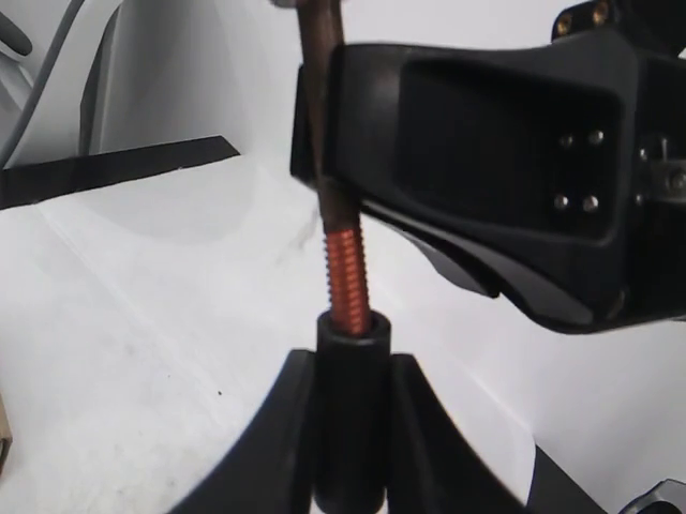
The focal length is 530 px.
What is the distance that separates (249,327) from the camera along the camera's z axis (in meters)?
0.453

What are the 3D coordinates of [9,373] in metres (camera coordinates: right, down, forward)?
(-0.210, 0.088, 0.336)

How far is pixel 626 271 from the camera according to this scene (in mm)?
110

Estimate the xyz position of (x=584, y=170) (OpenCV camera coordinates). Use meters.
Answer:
(0.048, -0.013, 0.107)

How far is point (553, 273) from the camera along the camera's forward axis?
0.344 ft

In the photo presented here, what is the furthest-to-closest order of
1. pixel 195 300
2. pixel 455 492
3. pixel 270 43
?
1. pixel 270 43
2. pixel 195 300
3. pixel 455 492

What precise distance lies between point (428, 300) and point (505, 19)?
0.938 feet

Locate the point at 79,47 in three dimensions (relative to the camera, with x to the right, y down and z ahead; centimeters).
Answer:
(-24.2, -17.1, 49.0)

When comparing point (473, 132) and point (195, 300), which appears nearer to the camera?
point (473, 132)

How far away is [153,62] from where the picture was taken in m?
0.729

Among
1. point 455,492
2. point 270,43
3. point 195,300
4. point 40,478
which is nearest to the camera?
point 455,492

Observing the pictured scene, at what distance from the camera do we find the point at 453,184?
0.098 meters

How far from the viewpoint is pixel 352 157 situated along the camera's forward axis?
0.094 meters

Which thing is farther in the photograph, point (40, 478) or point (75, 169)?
point (75, 169)

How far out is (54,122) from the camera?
52.7 cm

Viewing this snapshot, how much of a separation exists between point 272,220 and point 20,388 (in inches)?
12.21

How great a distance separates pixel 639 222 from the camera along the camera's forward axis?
0.347 ft

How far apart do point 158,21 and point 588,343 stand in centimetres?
64.0

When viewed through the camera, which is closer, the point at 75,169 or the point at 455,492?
the point at 455,492

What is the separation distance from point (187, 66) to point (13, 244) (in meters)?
0.381

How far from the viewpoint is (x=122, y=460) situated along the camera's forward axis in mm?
329

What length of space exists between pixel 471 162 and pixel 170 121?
28.24 inches
